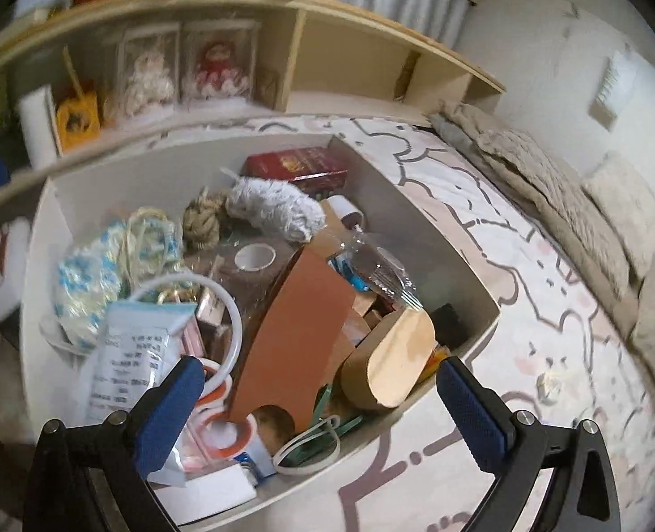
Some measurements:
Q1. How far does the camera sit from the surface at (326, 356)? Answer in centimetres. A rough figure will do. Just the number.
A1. 15

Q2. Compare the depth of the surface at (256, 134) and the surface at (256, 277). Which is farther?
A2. surface at (256, 134)

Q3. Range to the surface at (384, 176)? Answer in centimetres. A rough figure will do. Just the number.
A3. 26

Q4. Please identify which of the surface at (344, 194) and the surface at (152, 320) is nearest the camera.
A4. surface at (152, 320)

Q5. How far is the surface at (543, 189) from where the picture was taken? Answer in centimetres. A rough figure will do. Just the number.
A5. 60

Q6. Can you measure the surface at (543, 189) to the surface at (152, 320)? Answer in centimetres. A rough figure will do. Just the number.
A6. 90

